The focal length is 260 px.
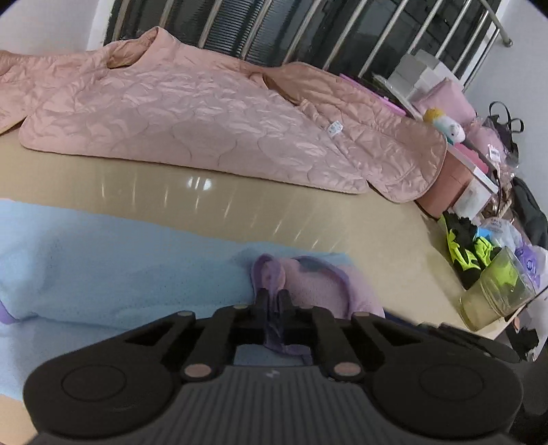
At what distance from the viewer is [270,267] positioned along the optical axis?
17.5 cm

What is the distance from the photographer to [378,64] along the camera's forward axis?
0.71 meters

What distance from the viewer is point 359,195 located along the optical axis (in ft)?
1.23

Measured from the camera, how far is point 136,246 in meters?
0.16

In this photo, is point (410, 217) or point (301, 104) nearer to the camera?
point (410, 217)

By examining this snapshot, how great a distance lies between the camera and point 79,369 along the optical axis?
48 millimetres

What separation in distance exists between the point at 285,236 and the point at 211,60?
612 millimetres

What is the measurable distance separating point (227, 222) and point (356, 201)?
8.40 inches

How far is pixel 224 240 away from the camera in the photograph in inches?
8.07

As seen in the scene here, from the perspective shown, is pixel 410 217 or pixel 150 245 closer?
pixel 150 245

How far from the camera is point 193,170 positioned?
25.6 centimetres

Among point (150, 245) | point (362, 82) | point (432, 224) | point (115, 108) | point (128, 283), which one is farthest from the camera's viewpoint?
point (362, 82)

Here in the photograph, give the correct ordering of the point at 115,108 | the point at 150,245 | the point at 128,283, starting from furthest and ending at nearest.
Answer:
1. the point at 115,108
2. the point at 150,245
3. the point at 128,283

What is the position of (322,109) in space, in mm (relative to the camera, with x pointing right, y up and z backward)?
(130, 326, -610)

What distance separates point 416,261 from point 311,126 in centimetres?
34.0

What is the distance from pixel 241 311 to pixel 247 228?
13.4 cm

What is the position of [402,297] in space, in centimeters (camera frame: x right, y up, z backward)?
(14.2, -7.0, -24.9)

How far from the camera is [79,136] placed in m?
0.21

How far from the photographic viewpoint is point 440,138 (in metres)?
0.41

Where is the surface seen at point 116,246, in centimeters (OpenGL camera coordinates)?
(-11.0, -0.9, -15.6)

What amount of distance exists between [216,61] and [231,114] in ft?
1.16

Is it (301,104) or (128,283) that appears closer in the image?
(128,283)

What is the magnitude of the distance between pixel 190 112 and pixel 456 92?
71.8 centimetres
